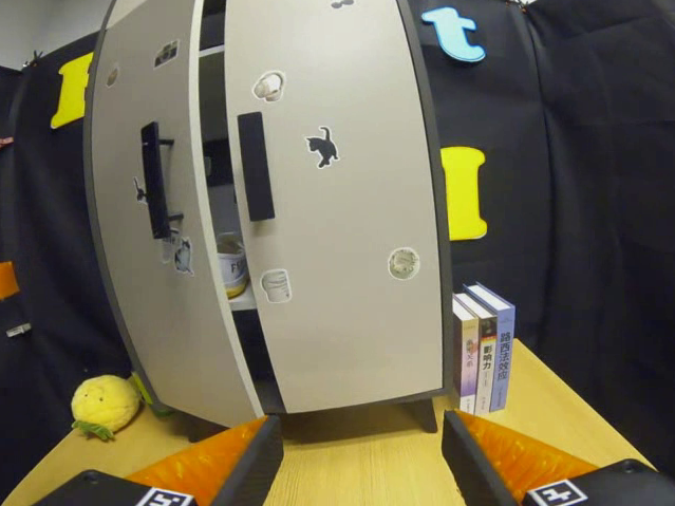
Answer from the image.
Question: Depth of the spot at x=576, y=466 from the viewer? A rough figure will do.
Answer: Approx. 64 mm

Question: Relative to the camera, is the spot at x=297, y=182 nearer than the spot at x=89, y=281? True or false?
Answer: True

Question: Let me check the distance from the spot at x=97, y=163 to the spot at x=335, y=383. A rough figure will do.
Answer: Approx. 525 mm

